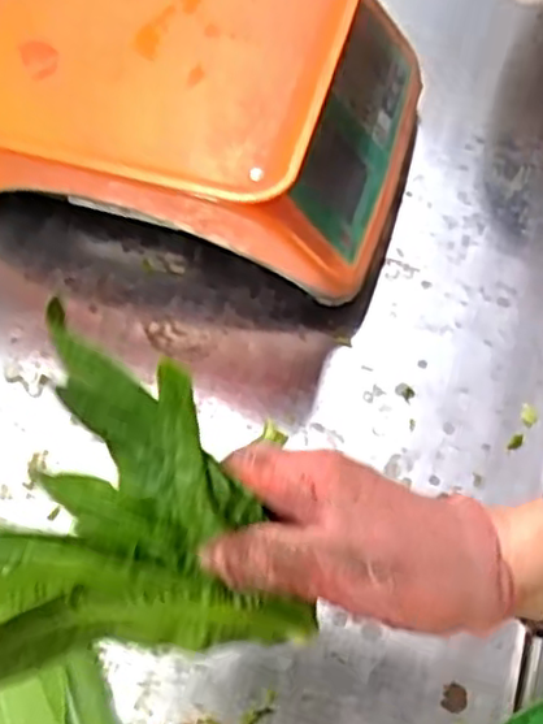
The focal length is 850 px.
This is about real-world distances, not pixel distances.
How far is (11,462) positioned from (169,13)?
296 mm

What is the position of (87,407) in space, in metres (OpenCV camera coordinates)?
(-0.074, 0.019, 0.342)

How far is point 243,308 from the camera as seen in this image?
578mm

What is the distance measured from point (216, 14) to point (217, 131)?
0.097 m

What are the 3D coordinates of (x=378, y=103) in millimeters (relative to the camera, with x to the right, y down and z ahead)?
(75, -179, 614)

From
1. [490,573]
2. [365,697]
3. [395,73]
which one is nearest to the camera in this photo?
[490,573]

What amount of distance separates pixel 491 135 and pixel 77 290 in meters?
0.330

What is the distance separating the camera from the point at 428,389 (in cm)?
54.7

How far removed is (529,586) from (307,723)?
0.176m

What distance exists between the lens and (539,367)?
561 millimetres

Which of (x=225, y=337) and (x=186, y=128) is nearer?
(x=186, y=128)

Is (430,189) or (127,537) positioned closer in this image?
(127,537)

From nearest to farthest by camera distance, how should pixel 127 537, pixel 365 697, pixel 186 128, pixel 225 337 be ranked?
pixel 127 537 < pixel 365 697 < pixel 186 128 < pixel 225 337

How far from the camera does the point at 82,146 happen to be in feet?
1.566

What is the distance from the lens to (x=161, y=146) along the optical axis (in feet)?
1.610

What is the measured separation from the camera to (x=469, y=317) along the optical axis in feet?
1.892

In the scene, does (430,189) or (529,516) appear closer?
(529,516)

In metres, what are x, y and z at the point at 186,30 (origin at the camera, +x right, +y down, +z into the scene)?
(-0.053, -0.203, 0.547)

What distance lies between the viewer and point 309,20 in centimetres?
54.2

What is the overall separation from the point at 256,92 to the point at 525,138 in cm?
24.6

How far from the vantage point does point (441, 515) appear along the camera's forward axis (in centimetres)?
33.2

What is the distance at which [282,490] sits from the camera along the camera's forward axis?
1.135 feet

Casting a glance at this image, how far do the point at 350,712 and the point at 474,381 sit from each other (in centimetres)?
22.5
